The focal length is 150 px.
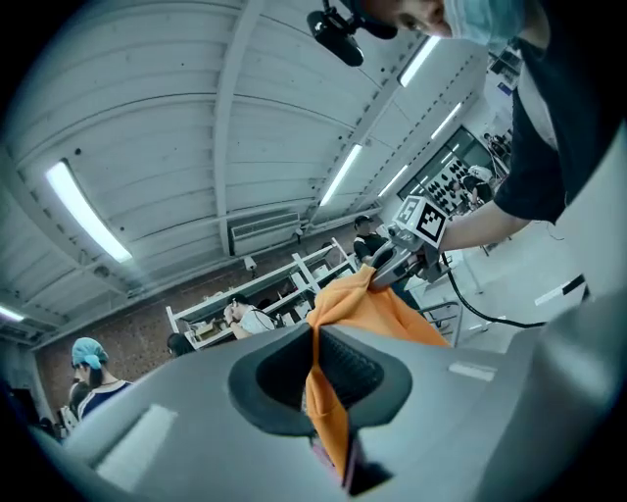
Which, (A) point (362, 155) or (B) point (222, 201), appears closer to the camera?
(B) point (222, 201)

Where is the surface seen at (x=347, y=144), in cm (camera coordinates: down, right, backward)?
(-169.1, 53.7, -201.3)

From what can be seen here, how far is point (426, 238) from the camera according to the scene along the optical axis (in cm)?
21.2

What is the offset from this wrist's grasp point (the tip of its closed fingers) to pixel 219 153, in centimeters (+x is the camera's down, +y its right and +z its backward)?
(-95.5, -86.6, -97.0)

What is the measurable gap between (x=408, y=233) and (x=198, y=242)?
2.840m

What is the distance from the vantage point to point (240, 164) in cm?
149.1

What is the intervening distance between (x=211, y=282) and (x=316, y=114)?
114.01 inches

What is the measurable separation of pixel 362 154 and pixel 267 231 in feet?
7.585

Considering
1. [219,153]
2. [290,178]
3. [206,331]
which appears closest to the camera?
[219,153]

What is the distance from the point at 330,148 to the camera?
6.450 feet

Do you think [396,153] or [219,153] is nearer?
[219,153]

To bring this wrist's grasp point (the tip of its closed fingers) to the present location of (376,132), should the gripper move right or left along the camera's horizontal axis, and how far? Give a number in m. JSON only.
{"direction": "right", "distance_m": 1.091}

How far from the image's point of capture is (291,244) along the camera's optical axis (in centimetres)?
326.4

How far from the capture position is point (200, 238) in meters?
2.097

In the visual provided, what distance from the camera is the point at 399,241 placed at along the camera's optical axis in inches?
10.38

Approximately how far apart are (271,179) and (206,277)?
6.405 ft

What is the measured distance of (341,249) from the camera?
288.7 cm

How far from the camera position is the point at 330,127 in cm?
161.9

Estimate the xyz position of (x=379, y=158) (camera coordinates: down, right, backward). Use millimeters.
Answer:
(-2064, 1467, -2800)

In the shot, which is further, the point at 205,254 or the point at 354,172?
the point at 354,172

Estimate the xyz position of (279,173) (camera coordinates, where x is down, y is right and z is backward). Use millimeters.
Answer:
(-1120, -480, -1941)

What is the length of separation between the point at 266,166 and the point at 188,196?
3.410ft

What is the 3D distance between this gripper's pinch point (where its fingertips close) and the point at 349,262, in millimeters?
2819

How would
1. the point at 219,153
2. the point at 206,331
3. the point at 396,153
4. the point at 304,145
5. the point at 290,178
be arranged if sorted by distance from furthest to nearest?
the point at 396,153 > the point at 290,178 > the point at 304,145 > the point at 206,331 > the point at 219,153

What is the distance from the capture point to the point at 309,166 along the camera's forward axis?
2.107 metres

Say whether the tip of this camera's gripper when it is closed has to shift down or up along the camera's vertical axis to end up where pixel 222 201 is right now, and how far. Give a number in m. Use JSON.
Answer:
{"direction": "up", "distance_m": 0.654}

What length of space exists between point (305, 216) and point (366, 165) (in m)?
1.789
